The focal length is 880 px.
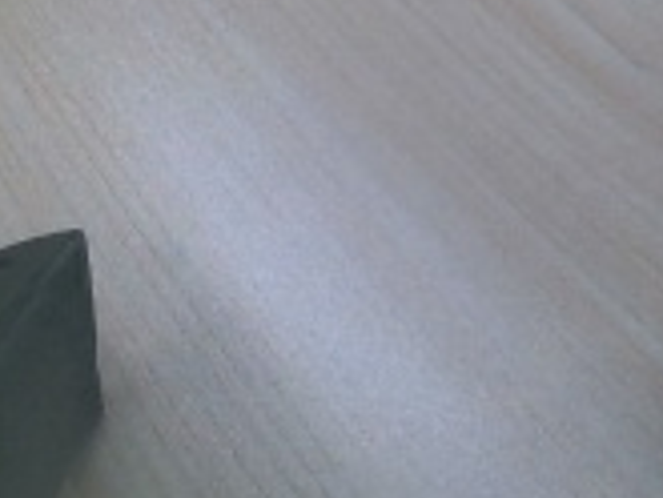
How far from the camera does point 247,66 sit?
0.419 feet

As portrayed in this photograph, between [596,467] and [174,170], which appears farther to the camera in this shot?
[174,170]

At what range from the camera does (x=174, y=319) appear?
4.33 inches

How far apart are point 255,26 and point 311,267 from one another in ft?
0.14

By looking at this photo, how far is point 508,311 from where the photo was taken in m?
0.11

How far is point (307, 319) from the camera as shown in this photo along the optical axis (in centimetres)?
10.9

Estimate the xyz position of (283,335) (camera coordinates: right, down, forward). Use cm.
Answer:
(-0.6, 1.1, 10.9)

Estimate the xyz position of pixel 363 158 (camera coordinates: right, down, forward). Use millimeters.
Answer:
(4, -12, 120)

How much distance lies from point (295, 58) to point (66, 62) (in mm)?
34

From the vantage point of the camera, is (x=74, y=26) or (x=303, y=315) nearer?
(x=303, y=315)

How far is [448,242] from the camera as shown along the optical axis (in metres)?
0.11

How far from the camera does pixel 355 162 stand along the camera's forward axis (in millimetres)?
119

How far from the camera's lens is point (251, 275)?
0.369 feet

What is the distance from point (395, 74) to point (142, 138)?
0.122ft

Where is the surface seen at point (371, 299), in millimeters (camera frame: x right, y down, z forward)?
(5, 6, 110)

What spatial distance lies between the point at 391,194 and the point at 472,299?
1.8 centimetres

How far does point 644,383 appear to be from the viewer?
104 millimetres

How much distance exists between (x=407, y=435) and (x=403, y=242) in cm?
2.5

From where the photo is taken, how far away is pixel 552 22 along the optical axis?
0.13m
